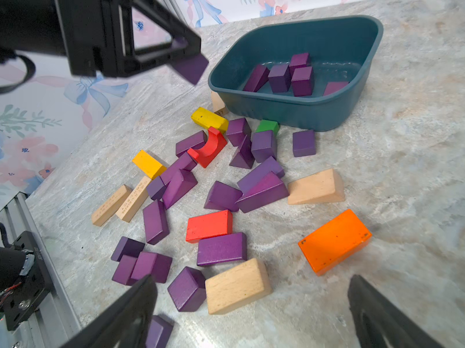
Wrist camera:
Input: At what distance from the camera does the orange block at (343, 236) appear in m? Number only.
Output: 0.203
Input: Quick question, how long is the purple cube at (219, 249) in m? Number only.
Output: 0.069
Input: For this image, determine the depth of the tan block at (241, 285). In m, please. Number only.
Output: 0.213
